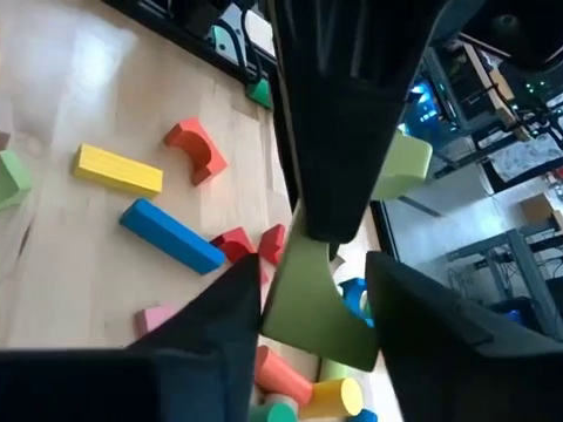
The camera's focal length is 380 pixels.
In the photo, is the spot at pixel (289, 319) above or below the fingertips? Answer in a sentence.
In the photo, the spot at pixel (289, 319) is below the fingertips.
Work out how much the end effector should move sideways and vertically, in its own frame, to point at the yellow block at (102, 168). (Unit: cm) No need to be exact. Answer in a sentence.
It's 15 cm left and 2 cm down.
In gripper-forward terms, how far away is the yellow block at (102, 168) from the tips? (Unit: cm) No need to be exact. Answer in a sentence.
I'd say 21 cm.
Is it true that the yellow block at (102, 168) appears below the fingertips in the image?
No.
